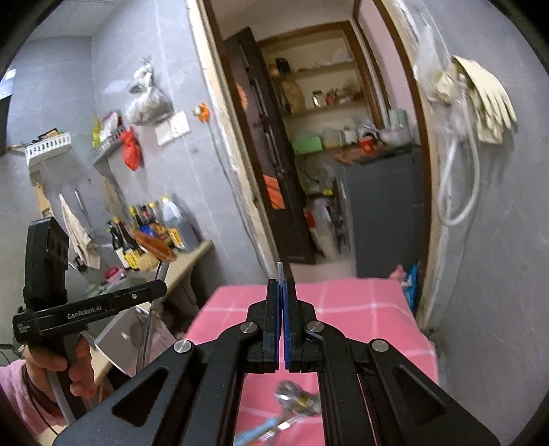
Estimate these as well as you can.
Q1. Please estimate how far pixel (261, 144) lies from pixel (202, 152).
1) 0.83m
2) 1.71m
3) 3.50m
A1. 1

Q2. Please estimate how far pixel (261, 241) lies from pixel (270, 91).
1) 1.14m
2) 2.31m
A2. 1

Q3. Please estimate how far pixel (240, 90) lies from pixel (295, 131).
1) 0.45m
2) 0.73m
3) 1.89m
4) 1.18m
A3. 2

Q4. What's the z-distance of pixel (295, 131) from the camera?
1) 1.83m
2) 3.77m
A4. 1

Q5. I need to know which of pixel (146, 138) and pixel (261, 144) is farther from the camera.
1) pixel (146, 138)
2) pixel (261, 144)
A5. 2

Q6. Say which is more distant from the camera: pixel (202, 152) or pixel (240, 90).
1) pixel (240, 90)
2) pixel (202, 152)
A6. 1

